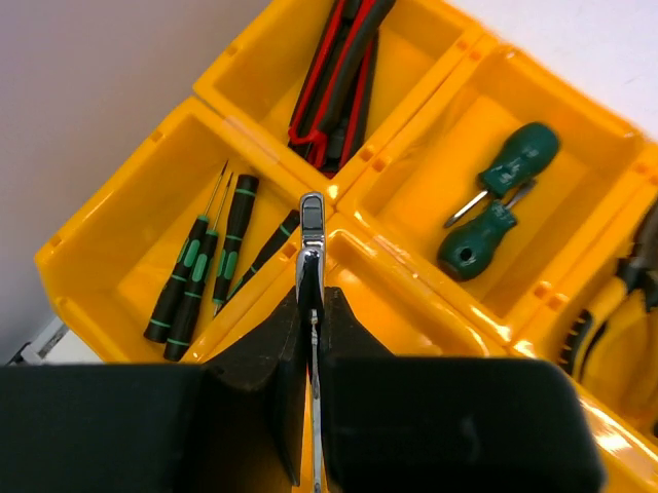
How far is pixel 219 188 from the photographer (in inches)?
12.26

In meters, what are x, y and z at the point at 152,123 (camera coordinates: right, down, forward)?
(-0.133, -0.095, 0.296)

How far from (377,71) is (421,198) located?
0.361 feet

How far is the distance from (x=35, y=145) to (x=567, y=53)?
38.0cm

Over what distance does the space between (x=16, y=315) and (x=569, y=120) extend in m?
0.438

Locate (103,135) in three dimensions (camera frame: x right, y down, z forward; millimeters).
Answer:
(-155, -79, 269)

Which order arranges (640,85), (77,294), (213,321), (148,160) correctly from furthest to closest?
(640,85) → (77,294) → (148,160) → (213,321)

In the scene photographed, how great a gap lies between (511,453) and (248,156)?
227 millimetres

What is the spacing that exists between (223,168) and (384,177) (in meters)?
0.138

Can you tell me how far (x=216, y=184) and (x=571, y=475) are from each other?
1.013 feet

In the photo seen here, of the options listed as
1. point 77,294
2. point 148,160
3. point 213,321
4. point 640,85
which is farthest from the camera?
point 640,85

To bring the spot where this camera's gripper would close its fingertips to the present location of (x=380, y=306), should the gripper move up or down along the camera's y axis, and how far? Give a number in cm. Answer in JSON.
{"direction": "down", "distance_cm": 2.3}

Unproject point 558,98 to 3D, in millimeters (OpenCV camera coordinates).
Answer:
(150, -102, 262)

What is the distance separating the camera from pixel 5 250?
0.270m

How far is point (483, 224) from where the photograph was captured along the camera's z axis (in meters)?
0.263

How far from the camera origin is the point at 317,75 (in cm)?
28.2

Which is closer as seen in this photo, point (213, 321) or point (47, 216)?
point (213, 321)

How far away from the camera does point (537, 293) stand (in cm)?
20.6

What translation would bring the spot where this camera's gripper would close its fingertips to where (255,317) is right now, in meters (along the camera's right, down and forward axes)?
(-0.036, 0.020, 0.069)

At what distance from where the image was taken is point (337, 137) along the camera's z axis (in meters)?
0.290

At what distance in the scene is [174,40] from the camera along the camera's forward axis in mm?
264

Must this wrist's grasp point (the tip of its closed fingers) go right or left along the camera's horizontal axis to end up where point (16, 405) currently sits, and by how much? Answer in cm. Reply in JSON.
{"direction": "left", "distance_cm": 2.0}

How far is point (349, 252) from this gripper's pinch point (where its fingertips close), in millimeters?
85

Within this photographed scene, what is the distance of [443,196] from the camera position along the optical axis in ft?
0.971

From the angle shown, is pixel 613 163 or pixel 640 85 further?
pixel 640 85

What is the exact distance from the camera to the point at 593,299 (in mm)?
261

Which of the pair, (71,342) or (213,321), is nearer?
(213,321)
